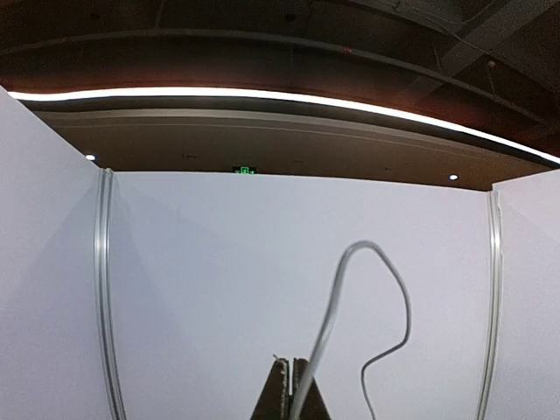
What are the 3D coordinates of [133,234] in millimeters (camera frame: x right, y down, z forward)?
(-366, 36, 636)

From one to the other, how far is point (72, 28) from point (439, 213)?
9.656 feet

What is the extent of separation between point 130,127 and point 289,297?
2.702 meters

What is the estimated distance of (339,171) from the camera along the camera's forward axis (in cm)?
363.9

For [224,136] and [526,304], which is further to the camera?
[224,136]

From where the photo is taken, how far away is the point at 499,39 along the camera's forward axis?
5.107 feet

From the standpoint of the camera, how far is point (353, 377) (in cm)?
71.6

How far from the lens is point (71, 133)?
2.528m

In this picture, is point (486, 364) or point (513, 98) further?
point (513, 98)

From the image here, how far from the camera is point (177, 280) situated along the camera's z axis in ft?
2.131

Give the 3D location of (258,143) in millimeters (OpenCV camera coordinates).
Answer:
(-303, -795, 3022)

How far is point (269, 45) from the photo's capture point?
2.139m

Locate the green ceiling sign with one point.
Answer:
[246,171]

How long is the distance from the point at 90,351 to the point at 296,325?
1.623 feet

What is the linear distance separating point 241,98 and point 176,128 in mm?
736

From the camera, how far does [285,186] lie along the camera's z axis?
73.1cm

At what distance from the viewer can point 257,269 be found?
0.695m

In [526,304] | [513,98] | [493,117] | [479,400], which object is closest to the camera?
[526,304]
